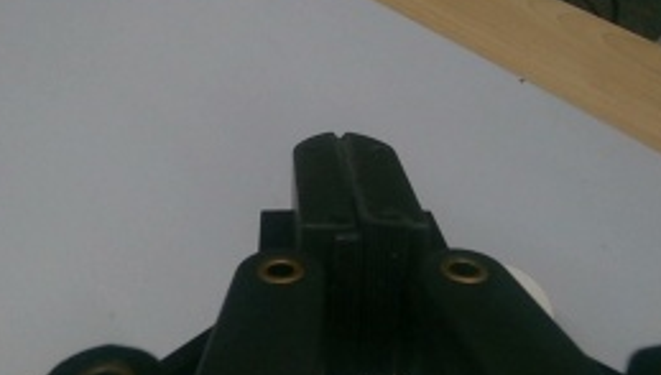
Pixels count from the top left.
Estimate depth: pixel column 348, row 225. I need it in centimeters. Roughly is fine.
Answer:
7 centimeters.
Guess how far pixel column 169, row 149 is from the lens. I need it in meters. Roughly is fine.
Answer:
About 0.25 meters from the camera.
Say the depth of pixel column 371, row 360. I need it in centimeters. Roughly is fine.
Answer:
7 centimeters from the camera.
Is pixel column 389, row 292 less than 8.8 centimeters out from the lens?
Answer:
Yes
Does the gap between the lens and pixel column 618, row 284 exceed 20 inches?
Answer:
No
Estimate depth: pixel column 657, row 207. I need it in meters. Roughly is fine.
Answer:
Roughly 0.25 meters.
